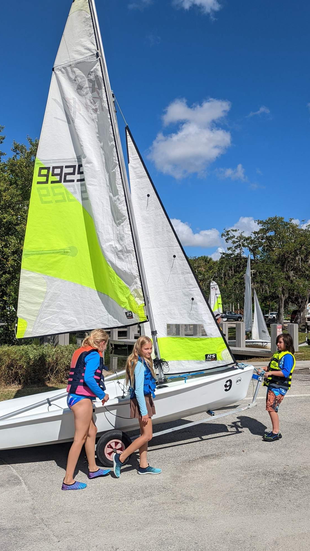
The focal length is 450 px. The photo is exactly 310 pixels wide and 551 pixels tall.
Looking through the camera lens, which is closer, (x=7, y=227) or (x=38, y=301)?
(x=38, y=301)

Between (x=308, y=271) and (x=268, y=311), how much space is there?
24821 mm

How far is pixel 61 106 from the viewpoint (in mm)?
6727

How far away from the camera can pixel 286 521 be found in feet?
12.7

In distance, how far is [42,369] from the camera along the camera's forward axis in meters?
10.6

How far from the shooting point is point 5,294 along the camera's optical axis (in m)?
11.8

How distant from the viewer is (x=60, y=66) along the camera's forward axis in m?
6.76

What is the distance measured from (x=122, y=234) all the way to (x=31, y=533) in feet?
12.5

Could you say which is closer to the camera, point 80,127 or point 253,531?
point 253,531

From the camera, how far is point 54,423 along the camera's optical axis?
511 centimetres

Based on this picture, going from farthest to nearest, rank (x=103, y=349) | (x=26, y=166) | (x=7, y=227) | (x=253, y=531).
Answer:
(x=26, y=166)
(x=7, y=227)
(x=103, y=349)
(x=253, y=531)

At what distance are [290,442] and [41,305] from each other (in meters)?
4.07

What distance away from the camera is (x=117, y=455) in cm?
510

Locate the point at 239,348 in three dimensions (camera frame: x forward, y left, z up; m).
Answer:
(20.26, -3.84, -3.33)

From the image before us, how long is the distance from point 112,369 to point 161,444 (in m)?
7.31

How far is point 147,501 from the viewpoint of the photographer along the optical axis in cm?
439

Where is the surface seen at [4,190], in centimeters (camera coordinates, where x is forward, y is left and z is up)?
(1318, 430, 243)

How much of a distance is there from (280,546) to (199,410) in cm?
252

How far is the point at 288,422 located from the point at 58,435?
13.2 feet

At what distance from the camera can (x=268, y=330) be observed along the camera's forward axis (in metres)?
30.9

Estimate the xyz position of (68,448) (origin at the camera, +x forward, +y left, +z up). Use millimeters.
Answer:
(6264, 1207, -2416)

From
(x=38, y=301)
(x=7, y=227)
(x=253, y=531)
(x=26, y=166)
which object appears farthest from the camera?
(x=26, y=166)

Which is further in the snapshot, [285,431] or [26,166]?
[26,166]
